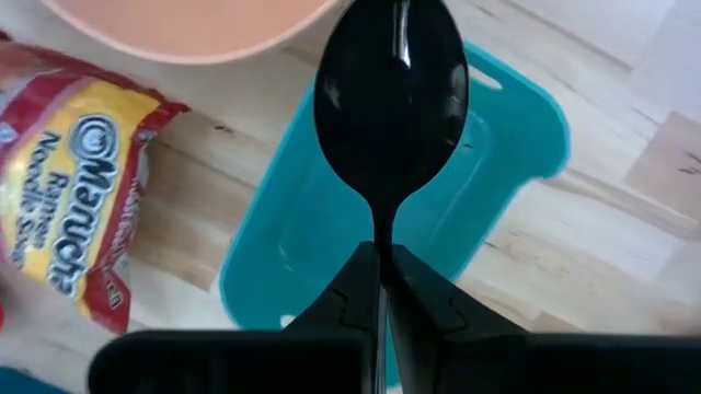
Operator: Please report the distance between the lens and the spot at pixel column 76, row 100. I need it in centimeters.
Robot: 15.8 cm
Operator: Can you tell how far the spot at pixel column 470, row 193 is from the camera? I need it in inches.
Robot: 7.5 in
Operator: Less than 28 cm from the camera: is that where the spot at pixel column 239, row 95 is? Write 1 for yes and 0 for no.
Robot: 1
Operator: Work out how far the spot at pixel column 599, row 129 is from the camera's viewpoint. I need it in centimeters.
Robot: 19.1 cm
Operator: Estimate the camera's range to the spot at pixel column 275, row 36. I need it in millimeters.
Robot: 118 mm
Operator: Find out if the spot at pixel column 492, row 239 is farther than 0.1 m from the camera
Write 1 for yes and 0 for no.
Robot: 1
